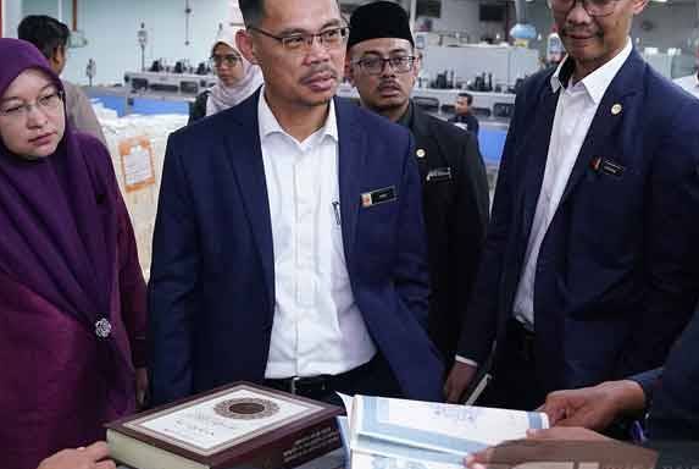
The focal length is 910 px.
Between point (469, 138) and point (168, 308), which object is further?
point (469, 138)

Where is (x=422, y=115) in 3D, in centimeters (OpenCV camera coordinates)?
(21, -35, 272)

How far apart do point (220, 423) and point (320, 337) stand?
0.66 metres

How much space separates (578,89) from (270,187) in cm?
73

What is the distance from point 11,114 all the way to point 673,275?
1515 mm

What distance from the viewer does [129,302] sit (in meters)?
2.38

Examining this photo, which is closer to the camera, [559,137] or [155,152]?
[559,137]

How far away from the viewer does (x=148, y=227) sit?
402cm

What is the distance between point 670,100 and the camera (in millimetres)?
1921

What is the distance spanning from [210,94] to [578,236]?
3.24m

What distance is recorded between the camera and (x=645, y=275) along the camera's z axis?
6.30 ft

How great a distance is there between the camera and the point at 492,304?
7.27 feet

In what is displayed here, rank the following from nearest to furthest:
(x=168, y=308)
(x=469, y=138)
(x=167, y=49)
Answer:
1. (x=168, y=308)
2. (x=469, y=138)
3. (x=167, y=49)

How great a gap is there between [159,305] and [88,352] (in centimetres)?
37

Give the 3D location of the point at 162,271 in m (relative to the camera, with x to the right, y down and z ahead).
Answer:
(-0.38, 0.08, 1.84)

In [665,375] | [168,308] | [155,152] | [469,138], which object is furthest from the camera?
[155,152]

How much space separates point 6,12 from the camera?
41.8ft

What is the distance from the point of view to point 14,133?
2119 millimetres

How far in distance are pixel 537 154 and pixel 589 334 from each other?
1.46 ft

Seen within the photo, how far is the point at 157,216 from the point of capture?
1.92 meters

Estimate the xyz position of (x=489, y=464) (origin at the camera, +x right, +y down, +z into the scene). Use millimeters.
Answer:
(159, 261, 1038)

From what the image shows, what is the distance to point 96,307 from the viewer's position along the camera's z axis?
83.4 inches

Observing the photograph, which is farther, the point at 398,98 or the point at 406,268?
the point at 398,98
